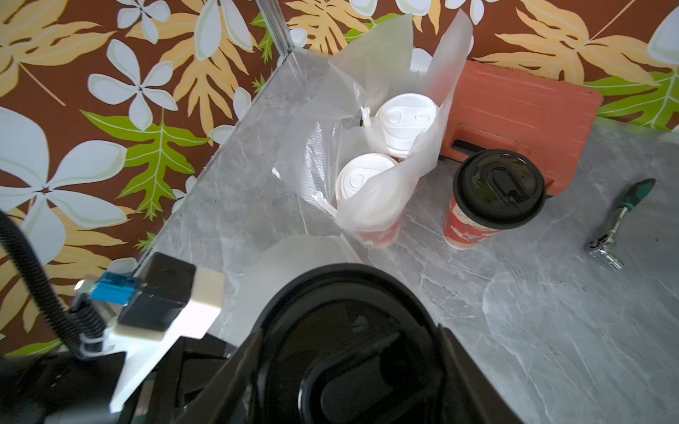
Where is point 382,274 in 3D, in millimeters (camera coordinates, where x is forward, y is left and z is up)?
(103, -19, -25)

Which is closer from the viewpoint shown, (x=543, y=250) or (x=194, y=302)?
(x=194, y=302)

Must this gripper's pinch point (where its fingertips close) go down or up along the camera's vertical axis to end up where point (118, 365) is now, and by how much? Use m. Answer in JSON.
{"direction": "down", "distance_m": 0.051}

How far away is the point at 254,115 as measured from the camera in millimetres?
628

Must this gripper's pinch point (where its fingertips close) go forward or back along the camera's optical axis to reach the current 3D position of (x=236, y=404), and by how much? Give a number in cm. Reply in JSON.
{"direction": "back", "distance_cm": 1.7}

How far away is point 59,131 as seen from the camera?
0.40 meters

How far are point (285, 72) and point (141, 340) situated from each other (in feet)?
2.23

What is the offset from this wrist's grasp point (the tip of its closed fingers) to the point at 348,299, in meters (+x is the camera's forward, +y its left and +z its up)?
(0.002, -0.004, 0.017)

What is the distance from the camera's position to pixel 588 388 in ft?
1.03

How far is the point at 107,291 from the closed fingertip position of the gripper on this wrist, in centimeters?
13.0

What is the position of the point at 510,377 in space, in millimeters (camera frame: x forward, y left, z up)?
(336, -244, -220)

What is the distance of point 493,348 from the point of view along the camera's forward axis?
0.35 metres

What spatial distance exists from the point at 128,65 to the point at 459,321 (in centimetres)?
71.3

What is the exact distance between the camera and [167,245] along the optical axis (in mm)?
546

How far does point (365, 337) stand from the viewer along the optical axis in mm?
90

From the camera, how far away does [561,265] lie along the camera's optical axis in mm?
368

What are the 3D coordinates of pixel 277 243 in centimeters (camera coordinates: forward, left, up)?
(48.6, 12.4, -6.1)

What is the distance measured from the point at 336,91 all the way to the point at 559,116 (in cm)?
40.2

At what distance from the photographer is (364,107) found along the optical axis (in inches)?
10.73

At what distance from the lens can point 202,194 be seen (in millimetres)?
574

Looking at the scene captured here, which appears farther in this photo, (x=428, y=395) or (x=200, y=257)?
(x=200, y=257)

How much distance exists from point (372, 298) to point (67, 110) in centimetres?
58.2

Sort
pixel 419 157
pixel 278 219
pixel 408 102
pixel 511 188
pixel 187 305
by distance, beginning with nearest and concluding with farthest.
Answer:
pixel 187 305 < pixel 419 157 < pixel 511 188 < pixel 408 102 < pixel 278 219

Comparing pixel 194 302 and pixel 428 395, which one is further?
pixel 194 302

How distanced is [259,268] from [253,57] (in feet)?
1.77

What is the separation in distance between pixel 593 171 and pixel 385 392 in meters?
0.54

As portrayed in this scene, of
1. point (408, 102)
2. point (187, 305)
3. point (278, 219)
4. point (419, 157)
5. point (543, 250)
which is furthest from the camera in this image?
point (278, 219)
